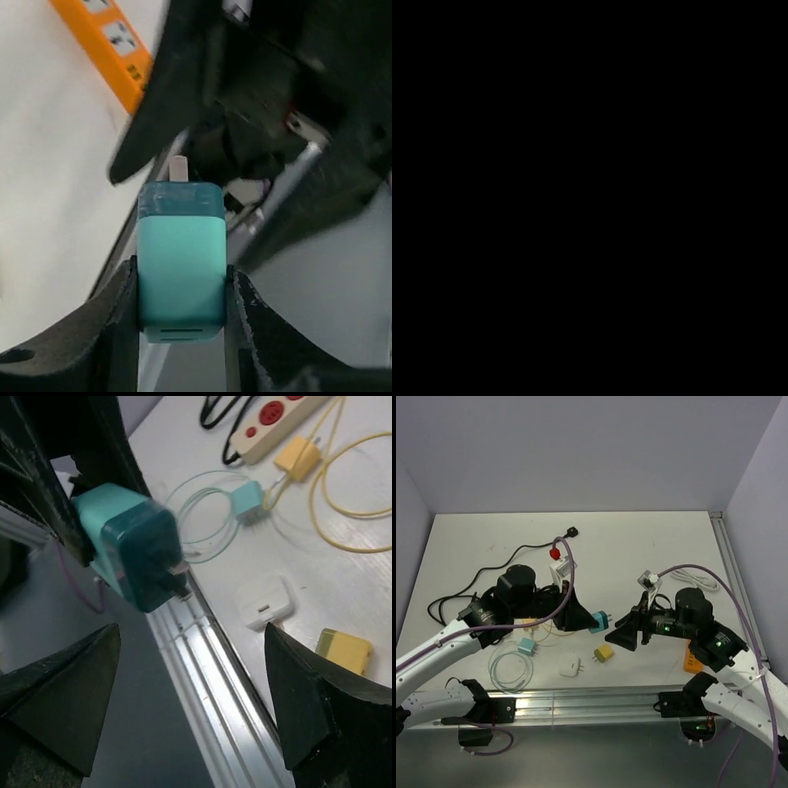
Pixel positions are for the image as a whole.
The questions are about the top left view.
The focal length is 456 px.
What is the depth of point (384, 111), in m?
0.153
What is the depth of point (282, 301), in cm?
59.5
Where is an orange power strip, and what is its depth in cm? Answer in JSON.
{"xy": [99, 31], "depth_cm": 45.7}
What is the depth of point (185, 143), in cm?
52.2
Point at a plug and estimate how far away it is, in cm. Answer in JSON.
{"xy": [182, 258], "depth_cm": 13.0}
